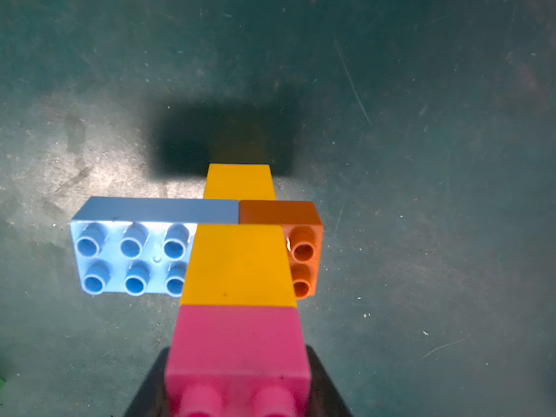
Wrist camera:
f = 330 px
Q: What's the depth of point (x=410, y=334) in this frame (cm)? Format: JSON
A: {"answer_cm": 24.4}
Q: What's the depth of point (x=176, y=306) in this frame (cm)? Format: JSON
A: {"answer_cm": 21.1}
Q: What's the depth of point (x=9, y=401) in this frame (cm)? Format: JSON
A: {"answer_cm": 23.3}
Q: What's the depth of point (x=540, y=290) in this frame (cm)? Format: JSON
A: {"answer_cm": 23.8}
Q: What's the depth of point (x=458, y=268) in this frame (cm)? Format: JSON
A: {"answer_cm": 22.2}
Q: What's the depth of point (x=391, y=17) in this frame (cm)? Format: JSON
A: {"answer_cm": 15.3}
